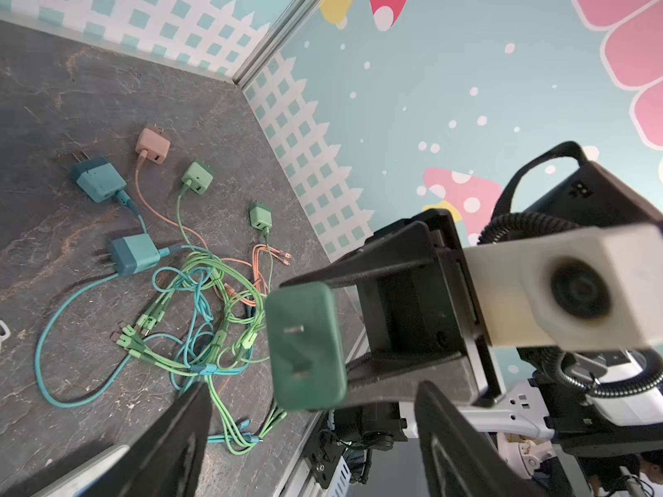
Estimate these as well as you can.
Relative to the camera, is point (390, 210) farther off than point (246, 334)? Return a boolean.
true
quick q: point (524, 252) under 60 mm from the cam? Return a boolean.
false
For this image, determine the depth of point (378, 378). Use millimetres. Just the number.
127
